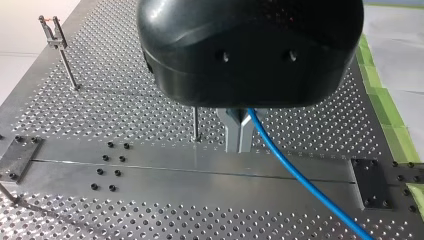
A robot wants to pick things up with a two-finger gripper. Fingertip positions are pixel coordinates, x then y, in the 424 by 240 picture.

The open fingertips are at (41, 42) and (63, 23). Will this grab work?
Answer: Yes

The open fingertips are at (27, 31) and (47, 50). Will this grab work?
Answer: No

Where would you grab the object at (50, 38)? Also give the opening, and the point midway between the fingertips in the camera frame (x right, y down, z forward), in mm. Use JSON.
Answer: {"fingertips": [[38, 33], [68, 34]], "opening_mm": 56, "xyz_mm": [-308, -178, 583]}

